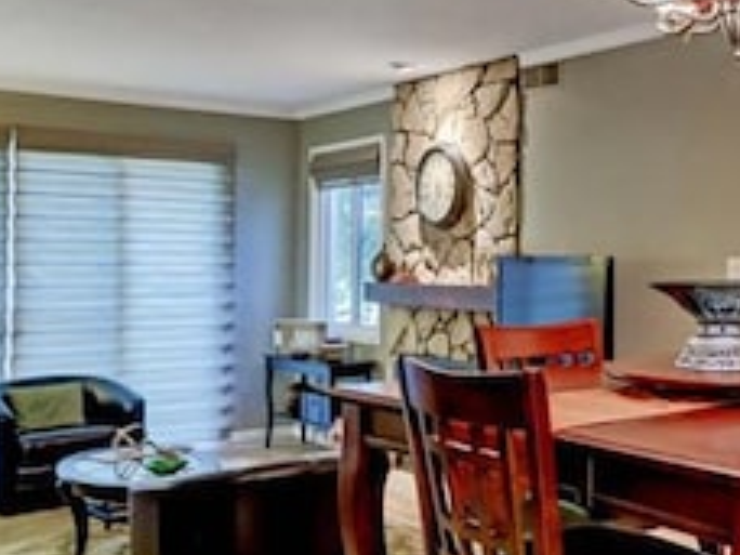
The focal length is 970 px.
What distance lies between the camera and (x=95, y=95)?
7162 mm

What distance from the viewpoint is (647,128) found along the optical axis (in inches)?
190

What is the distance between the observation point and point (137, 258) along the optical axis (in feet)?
24.0

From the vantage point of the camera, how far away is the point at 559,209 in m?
5.43

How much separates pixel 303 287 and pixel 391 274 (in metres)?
1.33

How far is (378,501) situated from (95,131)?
531 centimetres

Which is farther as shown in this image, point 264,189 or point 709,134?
point 264,189

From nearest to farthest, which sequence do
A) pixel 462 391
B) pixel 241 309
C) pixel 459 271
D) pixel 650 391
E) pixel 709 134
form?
pixel 462 391 < pixel 650 391 < pixel 709 134 < pixel 459 271 < pixel 241 309

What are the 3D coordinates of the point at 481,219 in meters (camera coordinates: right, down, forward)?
(0.72, -0.36, 6.02)

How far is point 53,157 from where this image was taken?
7039 mm

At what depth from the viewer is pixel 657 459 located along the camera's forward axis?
151cm

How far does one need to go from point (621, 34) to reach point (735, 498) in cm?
392

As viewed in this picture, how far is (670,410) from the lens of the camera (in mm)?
1943

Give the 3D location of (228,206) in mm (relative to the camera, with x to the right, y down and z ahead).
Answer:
(-951, -523, 7653)

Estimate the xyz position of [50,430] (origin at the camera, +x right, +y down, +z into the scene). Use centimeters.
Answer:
(-162, 82, 581)

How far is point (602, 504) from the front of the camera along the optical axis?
1.69m

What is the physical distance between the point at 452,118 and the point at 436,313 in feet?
4.08

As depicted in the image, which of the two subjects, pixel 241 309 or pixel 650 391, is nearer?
pixel 650 391

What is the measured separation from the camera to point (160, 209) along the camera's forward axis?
24.3 feet

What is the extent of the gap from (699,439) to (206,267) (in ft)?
20.3

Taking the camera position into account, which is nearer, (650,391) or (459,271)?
(650,391)

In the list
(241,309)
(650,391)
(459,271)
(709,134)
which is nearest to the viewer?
(650,391)

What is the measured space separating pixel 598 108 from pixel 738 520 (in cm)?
401
